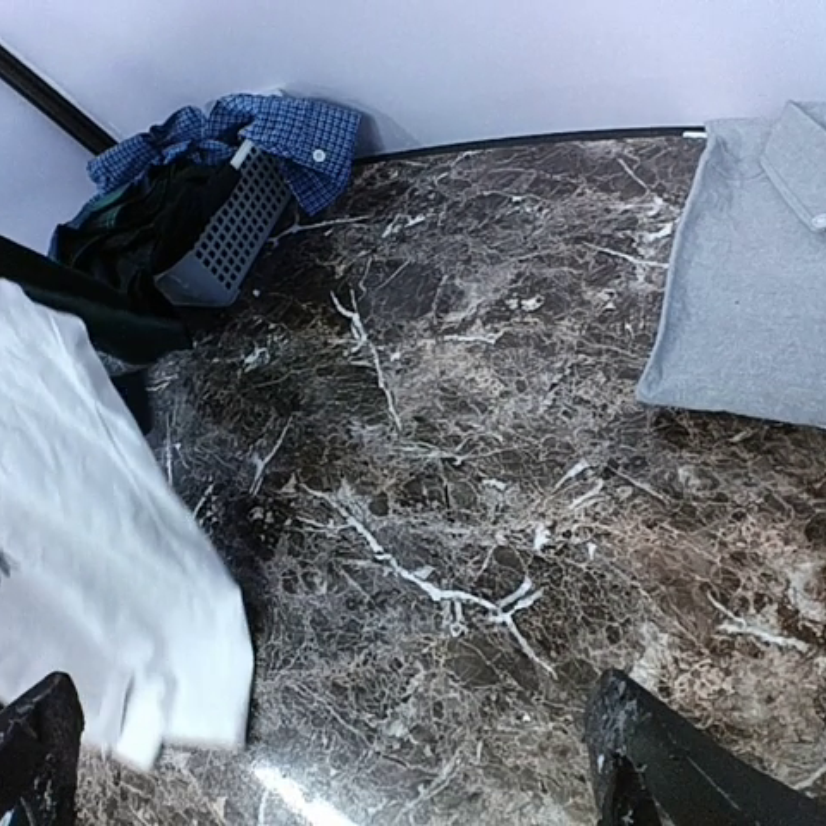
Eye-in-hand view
would 210mm of forward travel leave the gripper short of the grey garment seen at column 778, row 331
Return a boolean. -> false
In the gripper's own coordinates, how far up or down is the grey garment seen at column 778, row 331 from its approach axis (mm)? Reply in plain English. -> Viewed through the wrist-mounted camera, the grey garment seen at column 778, row 331 is displaced vertically from the gripper's boresight by 27mm up.
Should the jaws be shifted right to match up with the grey garment seen at column 778, row 331? Return a boolean. -> true
